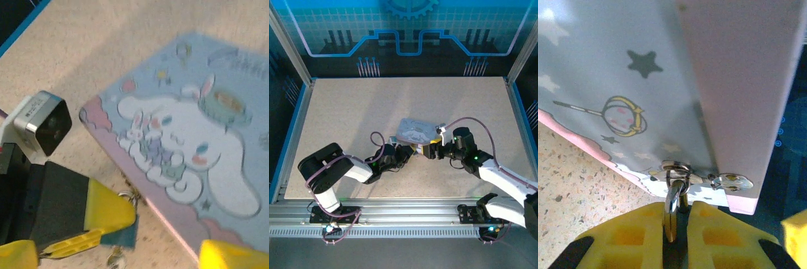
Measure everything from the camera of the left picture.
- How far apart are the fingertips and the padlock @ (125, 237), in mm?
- The padlock @ (125, 237) is 82mm away.
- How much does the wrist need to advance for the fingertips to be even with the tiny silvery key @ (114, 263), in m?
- 0.097m along the approach axis.
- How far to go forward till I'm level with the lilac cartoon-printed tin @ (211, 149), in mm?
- About 79mm along the axis.
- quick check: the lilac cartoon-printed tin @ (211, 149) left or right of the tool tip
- Right, I think.
